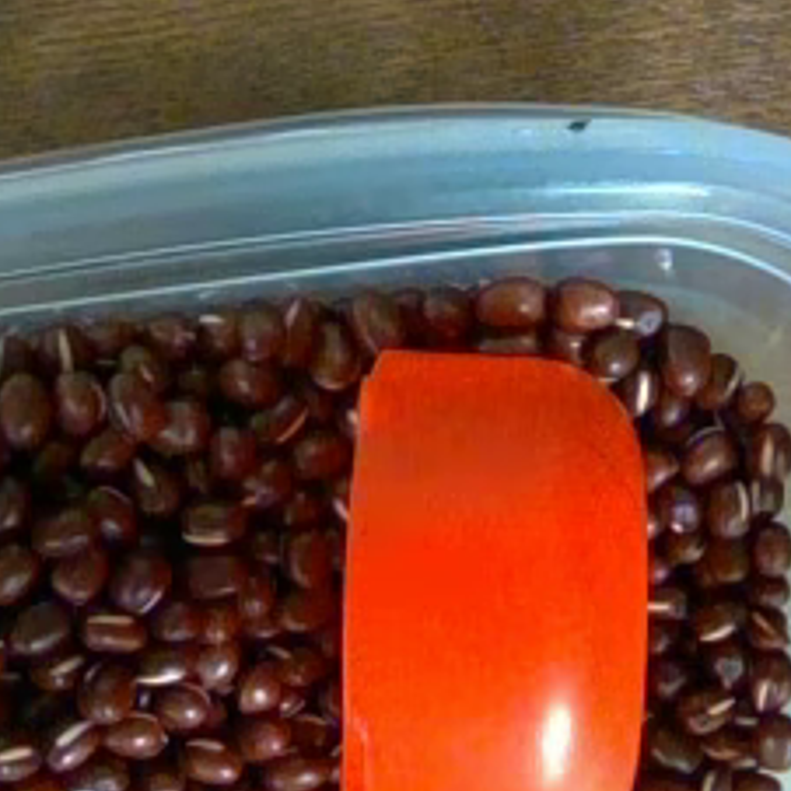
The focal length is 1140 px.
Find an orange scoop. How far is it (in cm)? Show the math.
Location: (495, 558)
Opposite edges: (343, 646), (644, 655)
Apparent size = sqrt((644 - 343)^2 + (655 - 646)^2) = 301 px
True size ≈ 3.0 cm
Distance from the camera = focal length * true size / apparent size = 1140 * 3.0 / 301 = 11.4 cm
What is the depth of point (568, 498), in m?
0.111
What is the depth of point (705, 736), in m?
0.141
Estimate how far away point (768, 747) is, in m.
0.142
